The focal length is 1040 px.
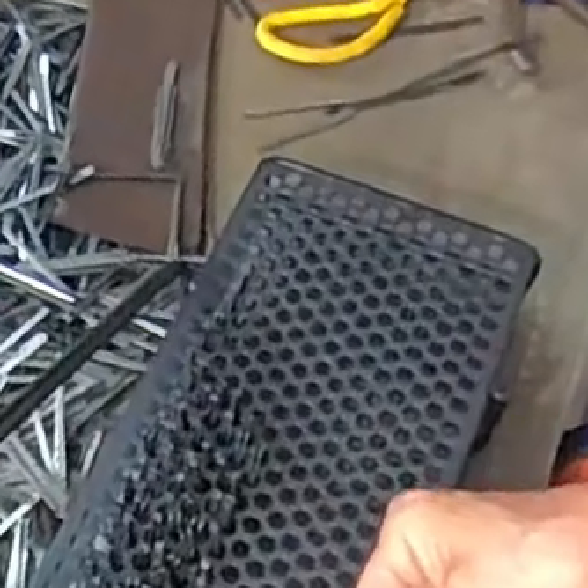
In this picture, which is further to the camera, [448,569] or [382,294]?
[382,294]

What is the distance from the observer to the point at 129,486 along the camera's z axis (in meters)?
0.445

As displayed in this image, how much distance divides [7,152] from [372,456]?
0.990 ft

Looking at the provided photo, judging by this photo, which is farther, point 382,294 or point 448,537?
point 382,294

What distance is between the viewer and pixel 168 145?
2.060 ft

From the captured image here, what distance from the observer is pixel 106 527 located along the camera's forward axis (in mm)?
434

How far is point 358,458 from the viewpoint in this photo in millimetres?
467

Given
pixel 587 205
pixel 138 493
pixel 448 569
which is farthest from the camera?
pixel 587 205

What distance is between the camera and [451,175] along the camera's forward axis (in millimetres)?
646

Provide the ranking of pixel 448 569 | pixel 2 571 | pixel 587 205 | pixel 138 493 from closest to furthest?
pixel 448 569 < pixel 138 493 < pixel 2 571 < pixel 587 205

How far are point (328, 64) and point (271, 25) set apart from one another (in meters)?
0.045

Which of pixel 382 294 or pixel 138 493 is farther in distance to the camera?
pixel 382 294

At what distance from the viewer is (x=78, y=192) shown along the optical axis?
0.586 m

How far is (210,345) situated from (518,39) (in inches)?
13.03

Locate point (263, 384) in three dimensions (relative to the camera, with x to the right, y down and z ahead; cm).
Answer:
(-1.5, 4.2, 48.3)

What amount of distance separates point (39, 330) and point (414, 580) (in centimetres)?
25.5

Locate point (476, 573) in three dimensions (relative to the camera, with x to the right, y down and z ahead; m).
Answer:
(0.059, 0.092, 0.358)

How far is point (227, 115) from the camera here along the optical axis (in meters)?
0.670

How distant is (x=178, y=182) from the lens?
0.617 meters

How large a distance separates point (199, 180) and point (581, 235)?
0.220 meters

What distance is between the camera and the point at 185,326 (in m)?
0.493

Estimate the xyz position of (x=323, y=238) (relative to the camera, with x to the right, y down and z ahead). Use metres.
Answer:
(0.013, -0.027, 0.525)

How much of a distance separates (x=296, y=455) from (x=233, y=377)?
0.153 feet
